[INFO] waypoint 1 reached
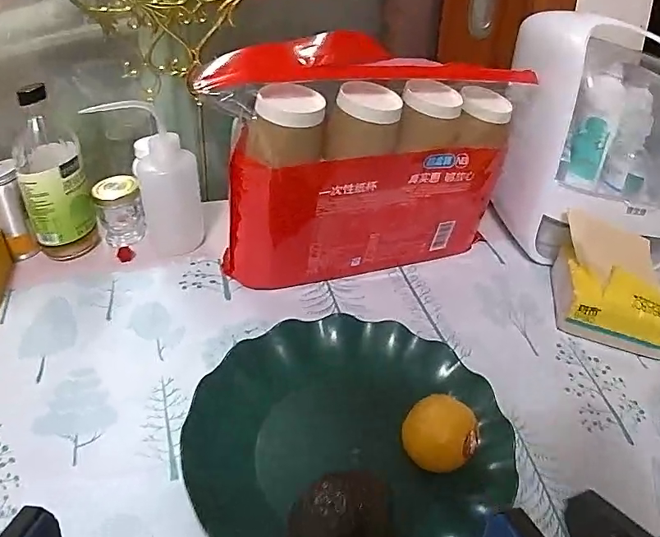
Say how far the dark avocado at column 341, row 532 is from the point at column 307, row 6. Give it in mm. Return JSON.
{"estimate_mm": 544}
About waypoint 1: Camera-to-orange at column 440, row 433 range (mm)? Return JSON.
{"estimate_mm": 322}
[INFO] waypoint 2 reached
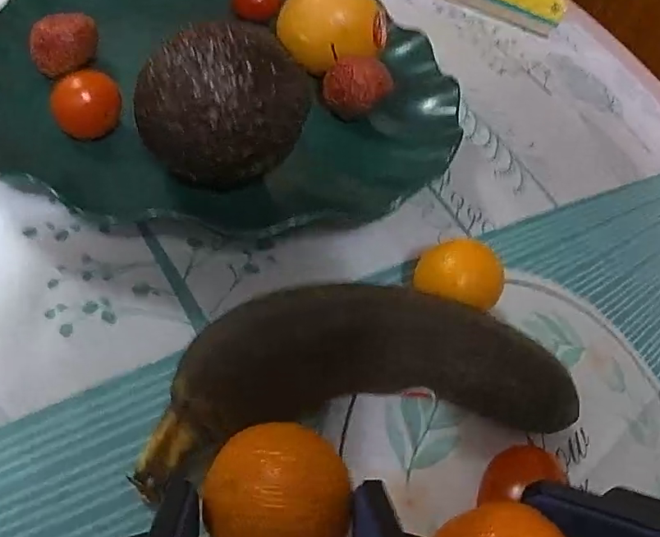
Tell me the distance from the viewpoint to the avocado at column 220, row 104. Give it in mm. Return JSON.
{"estimate_mm": 150}
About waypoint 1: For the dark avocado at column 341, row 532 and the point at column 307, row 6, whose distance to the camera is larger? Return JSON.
{"estimate": "point at column 307, row 6"}
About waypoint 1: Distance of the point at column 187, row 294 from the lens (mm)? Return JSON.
{"estimate_mm": 478}
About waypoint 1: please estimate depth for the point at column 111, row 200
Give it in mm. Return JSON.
{"estimate_mm": 501}
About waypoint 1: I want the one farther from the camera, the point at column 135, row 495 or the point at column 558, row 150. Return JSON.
{"estimate": "point at column 558, row 150"}
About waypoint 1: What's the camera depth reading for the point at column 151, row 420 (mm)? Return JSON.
{"estimate_mm": 358}
